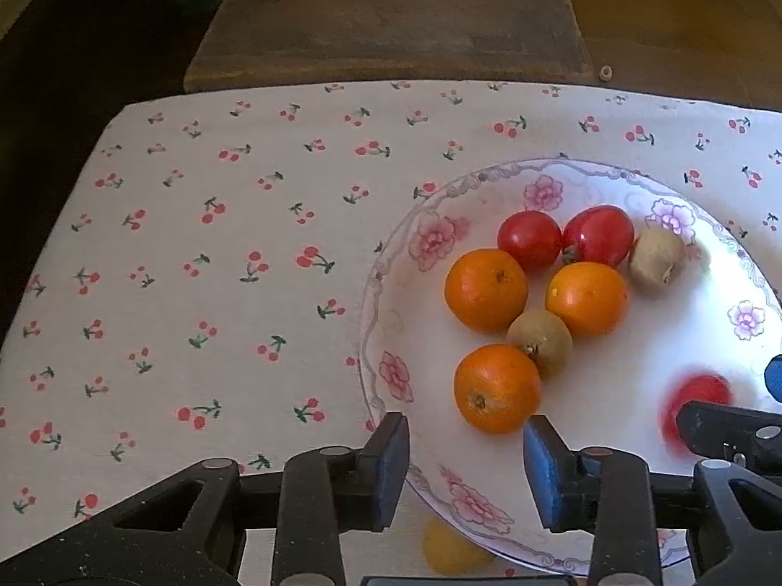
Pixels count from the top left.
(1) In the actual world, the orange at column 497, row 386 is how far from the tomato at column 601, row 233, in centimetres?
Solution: 8.7 cm.
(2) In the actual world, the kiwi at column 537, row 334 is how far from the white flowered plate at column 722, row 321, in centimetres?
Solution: 9.9 cm.
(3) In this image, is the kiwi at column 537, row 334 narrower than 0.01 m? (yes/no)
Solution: No.
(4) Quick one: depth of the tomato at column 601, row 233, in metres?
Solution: 0.232 m.
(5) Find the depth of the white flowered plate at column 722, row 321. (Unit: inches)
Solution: 9.3 in.
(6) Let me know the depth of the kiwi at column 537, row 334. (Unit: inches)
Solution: 8.1 in.
